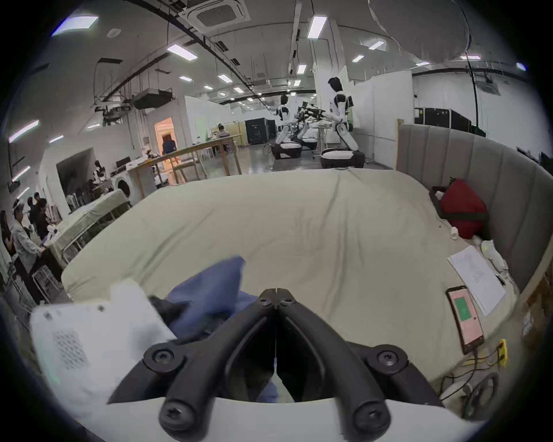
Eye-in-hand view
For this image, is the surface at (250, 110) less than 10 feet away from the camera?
No.

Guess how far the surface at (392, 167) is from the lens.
8 feet.

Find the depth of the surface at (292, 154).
12 feet.

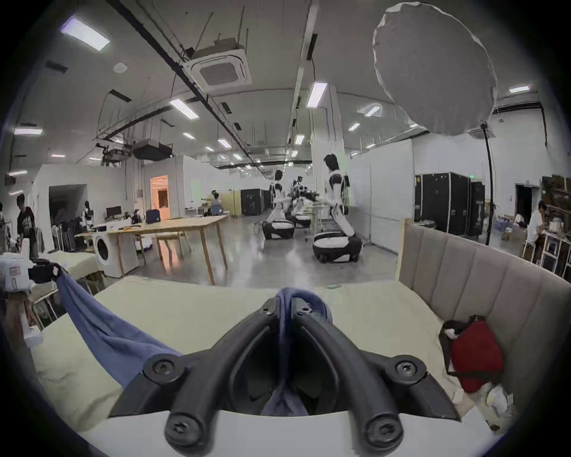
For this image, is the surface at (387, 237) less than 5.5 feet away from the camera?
No.

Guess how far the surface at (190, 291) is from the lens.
3 feet.

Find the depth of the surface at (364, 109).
19 feet.

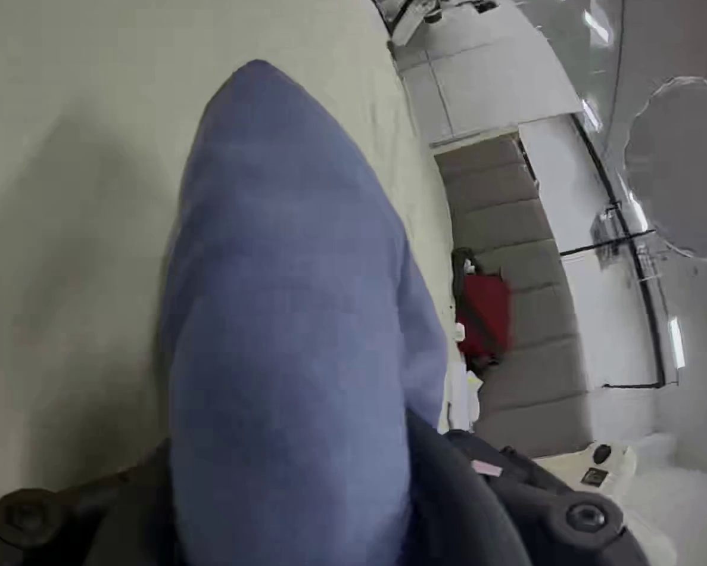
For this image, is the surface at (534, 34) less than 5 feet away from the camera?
No.

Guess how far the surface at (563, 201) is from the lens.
19 feet.

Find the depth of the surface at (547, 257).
3 feet.

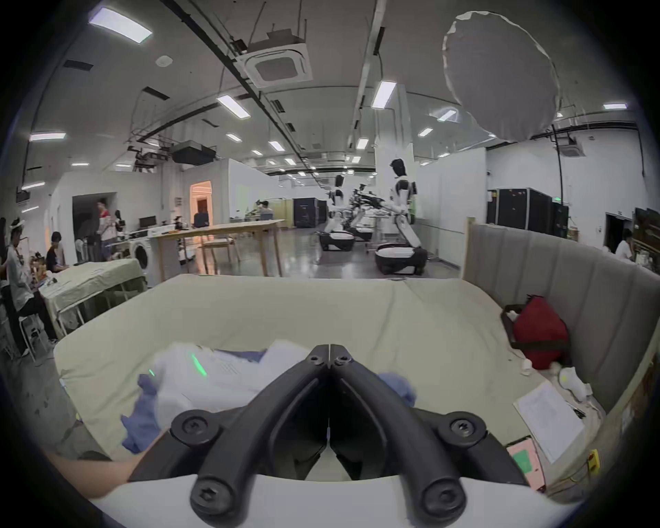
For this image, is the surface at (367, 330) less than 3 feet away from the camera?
Yes.

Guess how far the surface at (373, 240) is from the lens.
16 feet.

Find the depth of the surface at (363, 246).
15 feet.

